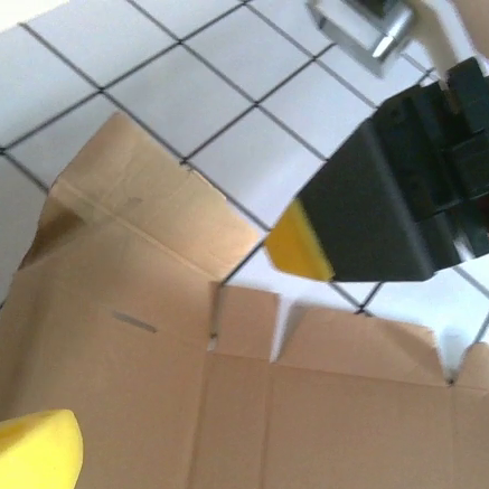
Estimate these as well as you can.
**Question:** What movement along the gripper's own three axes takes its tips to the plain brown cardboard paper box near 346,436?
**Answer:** right by 3.9 cm / down by 18.6 cm / forward by 17.3 cm

